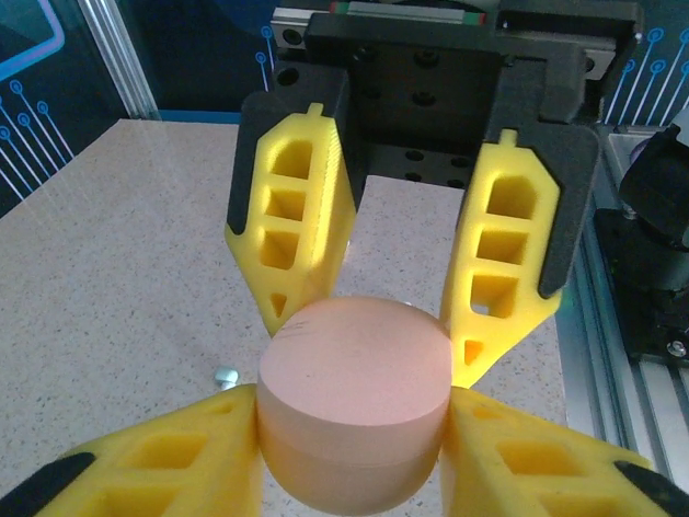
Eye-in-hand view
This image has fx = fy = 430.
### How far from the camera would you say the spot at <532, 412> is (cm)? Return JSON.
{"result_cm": 33.7}

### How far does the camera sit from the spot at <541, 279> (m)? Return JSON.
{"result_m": 0.098}

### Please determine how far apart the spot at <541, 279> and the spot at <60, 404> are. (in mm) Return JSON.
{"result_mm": 424}

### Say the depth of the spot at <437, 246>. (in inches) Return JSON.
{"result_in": 18.8}

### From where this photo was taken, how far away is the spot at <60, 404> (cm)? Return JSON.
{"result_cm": 37.4}

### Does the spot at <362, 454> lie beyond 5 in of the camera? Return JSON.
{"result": false}

